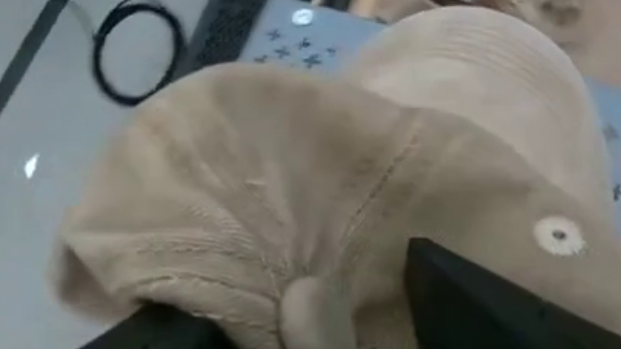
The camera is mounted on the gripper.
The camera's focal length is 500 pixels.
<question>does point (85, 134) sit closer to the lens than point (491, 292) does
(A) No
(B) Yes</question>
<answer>(A) No</answer>
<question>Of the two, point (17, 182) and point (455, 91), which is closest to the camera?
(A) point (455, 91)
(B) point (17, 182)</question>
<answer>(A) point (455, 91)</answer>
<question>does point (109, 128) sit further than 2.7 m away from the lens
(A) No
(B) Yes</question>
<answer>(A) No</answer>
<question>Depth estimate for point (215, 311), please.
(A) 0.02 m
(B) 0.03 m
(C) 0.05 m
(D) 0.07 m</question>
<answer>(D) 0.07 m</answer>
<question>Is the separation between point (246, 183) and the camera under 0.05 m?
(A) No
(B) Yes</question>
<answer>(A) No</answer>
